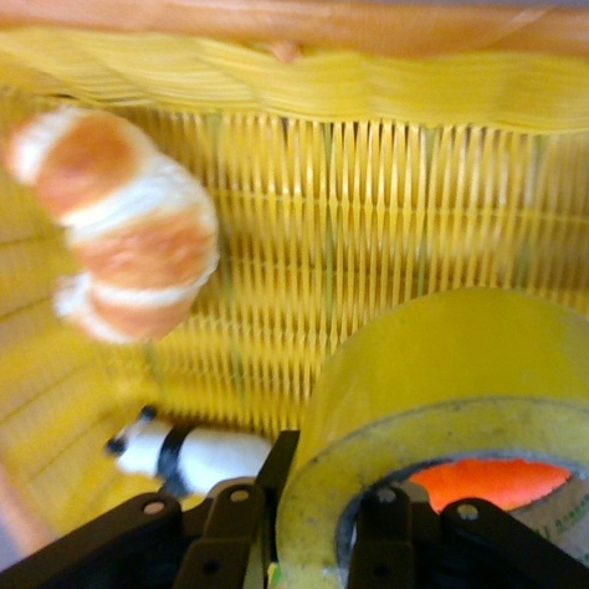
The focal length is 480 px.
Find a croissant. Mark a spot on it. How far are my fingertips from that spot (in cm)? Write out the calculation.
Where the fingertips would meet: pixel (326, 478), depth ≈ 16.4 cm
Croissant: pixel (136, 215), depth ≈ 16.9 cm
Forward = object depth - fingertip depth = 16.9 - 16.4 = 0.5 cm
Right of the fingertips ≈ -6.8 cm
Down from the fingertips ≈ -9.1 cm
Total distance = √(forward² + right² + down²) = √(0.5² + (-6.8)² + (-9.1)²) = 11.4 cm
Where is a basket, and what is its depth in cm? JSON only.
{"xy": [390, 153], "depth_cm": 19.5}
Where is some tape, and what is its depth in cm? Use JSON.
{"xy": [472, 372], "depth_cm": 9.4}
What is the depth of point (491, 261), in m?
0.213
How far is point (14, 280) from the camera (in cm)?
21.8
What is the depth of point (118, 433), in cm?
28.0
